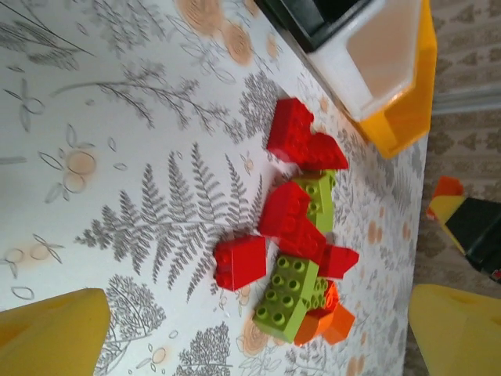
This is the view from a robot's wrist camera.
Operator: Sideways, where's the white bin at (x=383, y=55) compared to the fingertips? In centimeters, please. Leave out the unit. Use signs: + is right.
Robot: 14.3
Operator: Along the tool's up/down axis, how far is the white bin from the gripper's pointing line? In centimeters, please. Leave out the unit. Positive means down.
Robot: -5.8
Operator: What's the left-right separation from the fingertips to the red brick? In centimeters, please. Leave out the unit. Use signs: + is right.
Robot: -1.0
